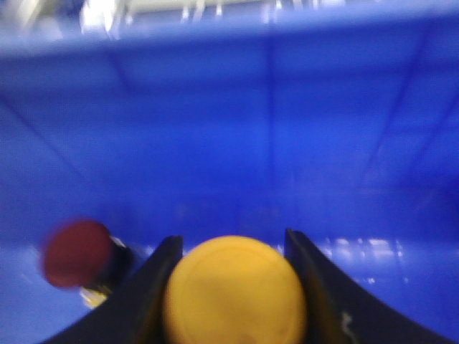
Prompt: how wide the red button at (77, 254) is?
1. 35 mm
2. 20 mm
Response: 1

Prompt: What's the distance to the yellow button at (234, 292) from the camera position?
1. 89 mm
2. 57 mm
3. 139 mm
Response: 1

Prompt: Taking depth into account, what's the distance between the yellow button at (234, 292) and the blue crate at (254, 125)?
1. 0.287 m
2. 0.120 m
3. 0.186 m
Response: 2

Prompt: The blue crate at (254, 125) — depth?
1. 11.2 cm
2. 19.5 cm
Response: 2

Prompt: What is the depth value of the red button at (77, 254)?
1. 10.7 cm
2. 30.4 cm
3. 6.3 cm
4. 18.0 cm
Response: 4

